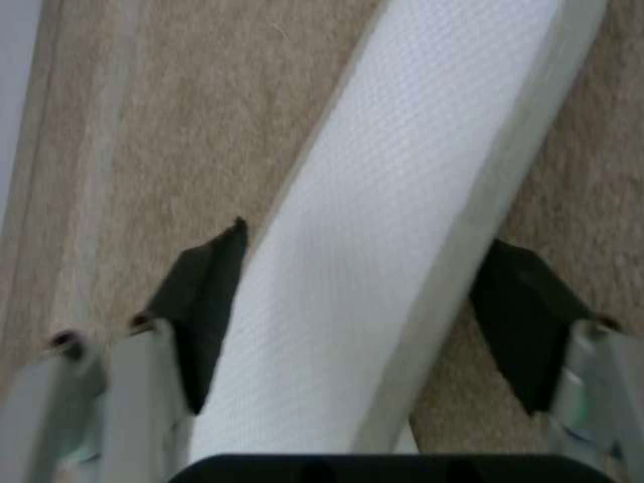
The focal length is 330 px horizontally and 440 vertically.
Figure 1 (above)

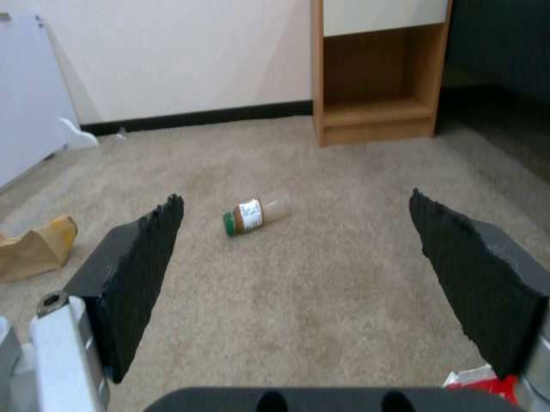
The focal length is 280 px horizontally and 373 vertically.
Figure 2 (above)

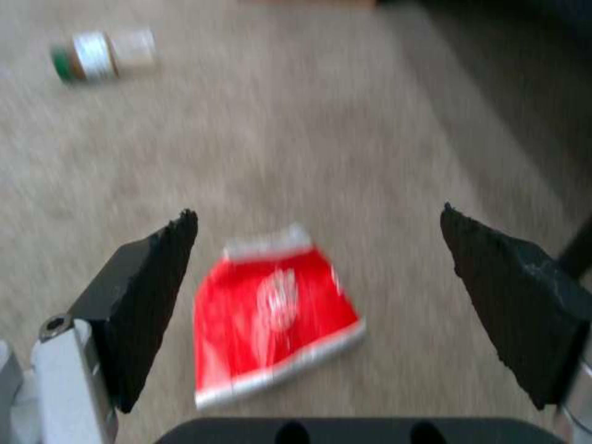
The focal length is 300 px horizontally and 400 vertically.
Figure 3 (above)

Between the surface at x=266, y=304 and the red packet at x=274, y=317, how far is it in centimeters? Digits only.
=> 1.2
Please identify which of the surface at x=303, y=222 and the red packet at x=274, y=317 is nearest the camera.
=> red packet at x=274, y=317
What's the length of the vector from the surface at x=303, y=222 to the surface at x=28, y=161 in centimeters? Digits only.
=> 39.5
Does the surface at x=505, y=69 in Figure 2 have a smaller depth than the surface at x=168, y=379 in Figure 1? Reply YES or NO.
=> NO
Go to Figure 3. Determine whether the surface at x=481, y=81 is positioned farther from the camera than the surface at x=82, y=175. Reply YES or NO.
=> YES
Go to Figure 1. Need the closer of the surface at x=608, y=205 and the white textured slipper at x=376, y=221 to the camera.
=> surface at x=608, y=205
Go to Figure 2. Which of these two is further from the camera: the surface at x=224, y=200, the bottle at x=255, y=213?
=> surface at x=224, y=200
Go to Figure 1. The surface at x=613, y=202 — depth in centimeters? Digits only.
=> 10.5
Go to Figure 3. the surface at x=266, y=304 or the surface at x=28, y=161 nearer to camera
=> surface at x=266, y=304
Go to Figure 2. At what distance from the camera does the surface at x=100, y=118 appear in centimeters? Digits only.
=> 131.4
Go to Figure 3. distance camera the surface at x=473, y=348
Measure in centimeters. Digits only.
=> 31.2
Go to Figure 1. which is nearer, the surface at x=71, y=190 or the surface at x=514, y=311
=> surface at x=514, y=311
